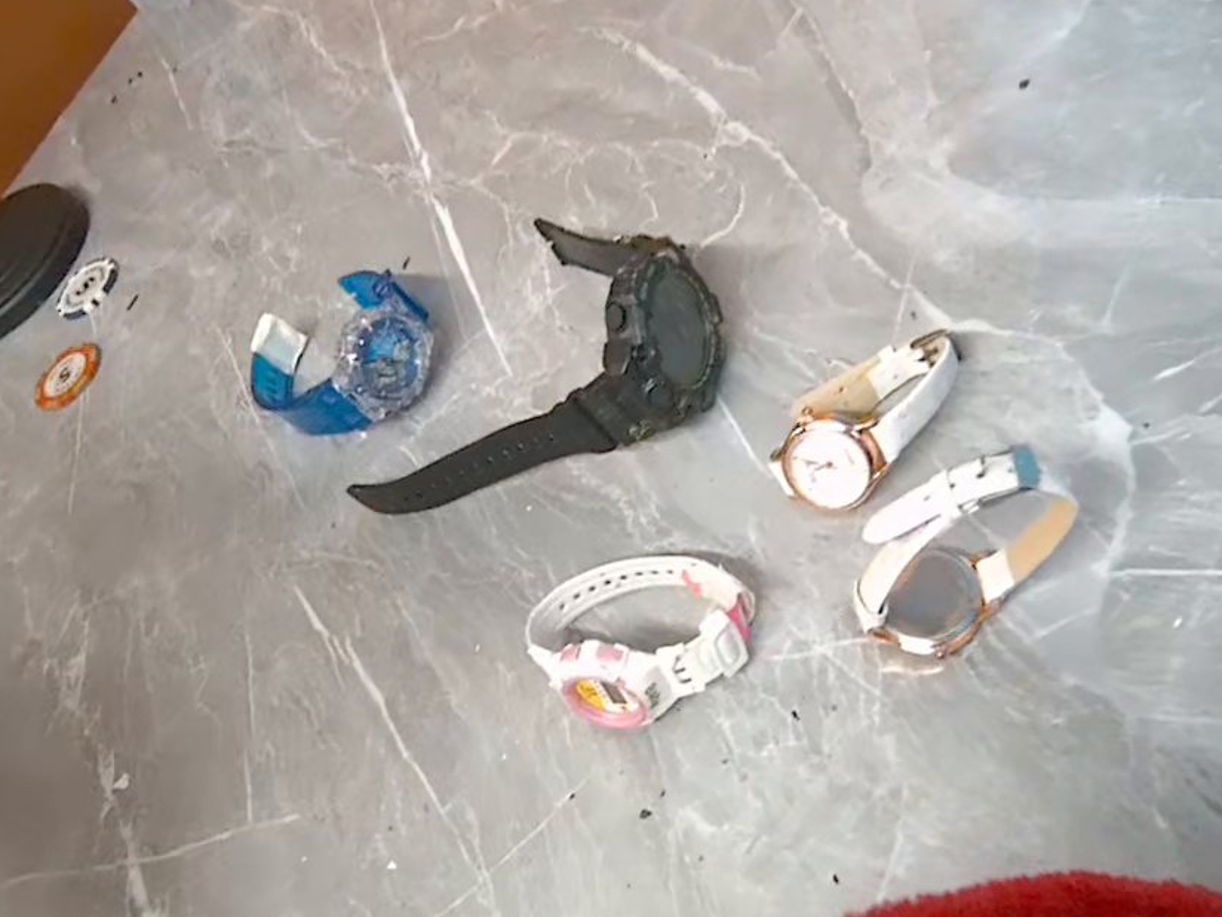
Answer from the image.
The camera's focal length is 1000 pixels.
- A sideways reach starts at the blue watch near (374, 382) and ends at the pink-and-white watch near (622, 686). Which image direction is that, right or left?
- Right
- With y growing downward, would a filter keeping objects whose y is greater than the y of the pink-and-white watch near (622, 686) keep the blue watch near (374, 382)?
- No
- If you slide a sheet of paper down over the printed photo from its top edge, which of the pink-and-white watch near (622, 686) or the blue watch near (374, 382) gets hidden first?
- The blue watch
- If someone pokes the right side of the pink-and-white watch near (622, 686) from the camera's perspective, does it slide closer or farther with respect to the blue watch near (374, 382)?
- Closer
